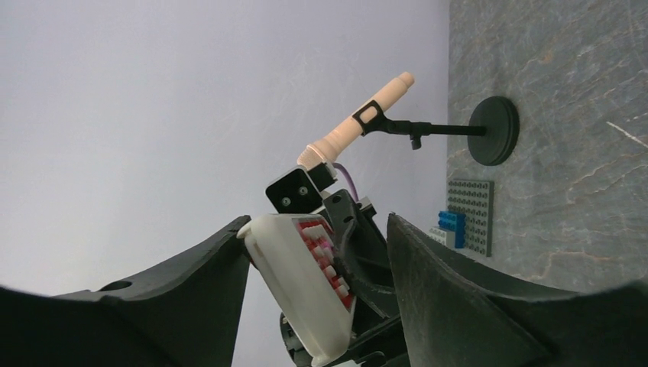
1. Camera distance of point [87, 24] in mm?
Around 649 mm.
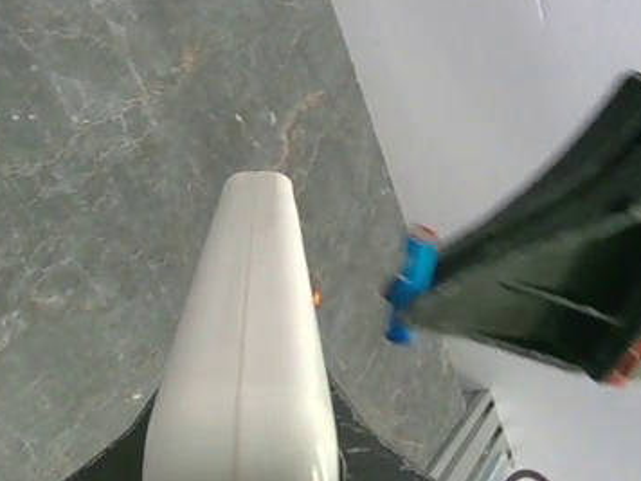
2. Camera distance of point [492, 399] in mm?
Around 845 mm.
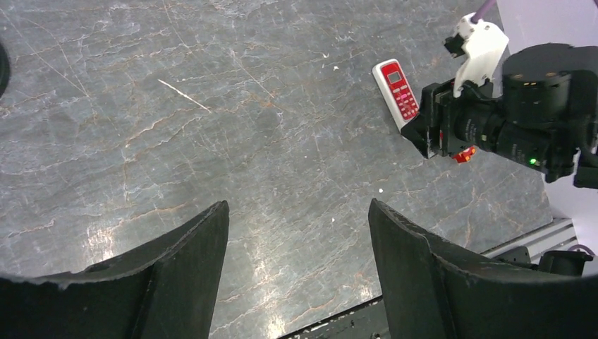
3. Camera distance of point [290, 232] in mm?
Around 399 mm.
